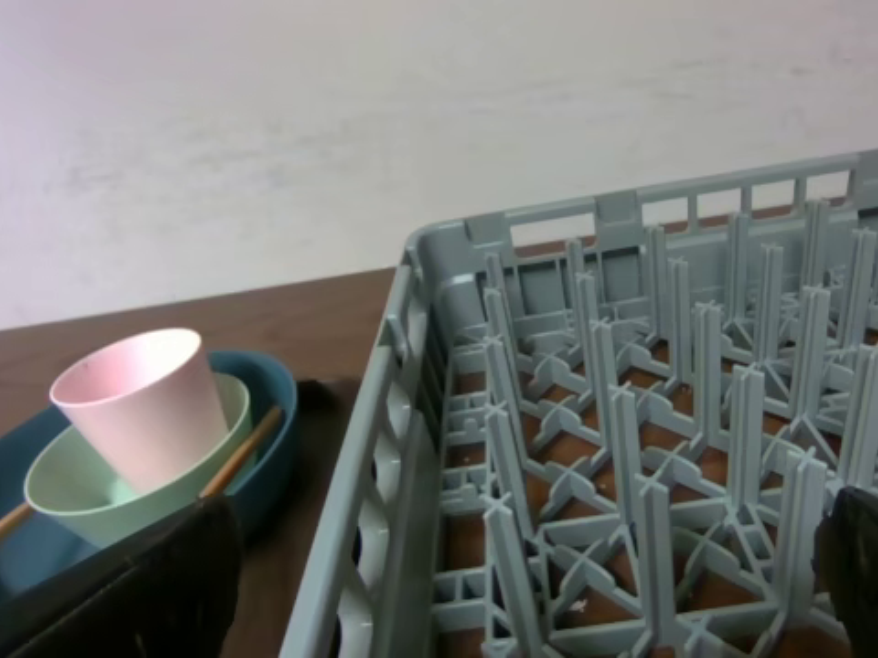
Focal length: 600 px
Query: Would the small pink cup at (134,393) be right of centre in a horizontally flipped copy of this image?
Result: yes
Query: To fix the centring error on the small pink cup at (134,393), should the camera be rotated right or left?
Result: left
